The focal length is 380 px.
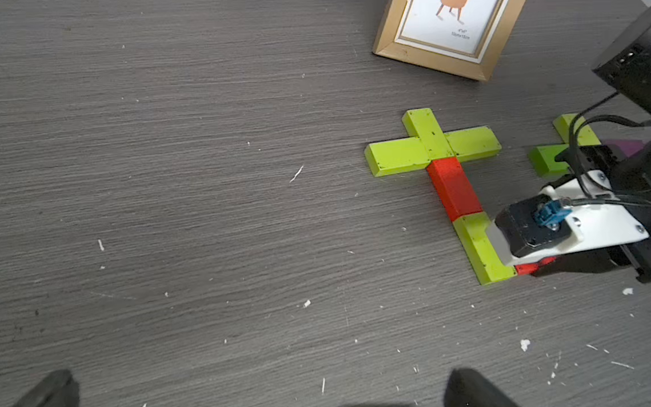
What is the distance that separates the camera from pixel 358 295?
13.54 inches

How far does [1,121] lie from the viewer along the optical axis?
306mm

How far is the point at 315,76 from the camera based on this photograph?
17.34 inches

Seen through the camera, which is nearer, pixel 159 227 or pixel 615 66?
pixel 615 66

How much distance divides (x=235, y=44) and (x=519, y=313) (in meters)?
0.38

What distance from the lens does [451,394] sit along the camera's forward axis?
10.5 cm

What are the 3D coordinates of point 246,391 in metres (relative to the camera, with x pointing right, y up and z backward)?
(-0.061, -0.130, -0.285)

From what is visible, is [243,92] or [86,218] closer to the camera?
[86,218]

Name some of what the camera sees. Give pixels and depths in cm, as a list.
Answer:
- cross (430, 140): 42.3 cm

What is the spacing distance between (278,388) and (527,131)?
1.283 ft

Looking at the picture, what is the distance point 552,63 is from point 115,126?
560 millimetres

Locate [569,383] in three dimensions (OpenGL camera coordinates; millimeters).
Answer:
(195, -138, -370)

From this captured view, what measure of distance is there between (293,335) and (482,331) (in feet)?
0.54

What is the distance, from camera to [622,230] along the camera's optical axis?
0.30 meters

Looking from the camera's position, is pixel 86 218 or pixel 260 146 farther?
pixel 260 146

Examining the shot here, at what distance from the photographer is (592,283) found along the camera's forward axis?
424mm

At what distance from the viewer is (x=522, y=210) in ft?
0.97

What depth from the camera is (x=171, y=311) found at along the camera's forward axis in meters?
0.29
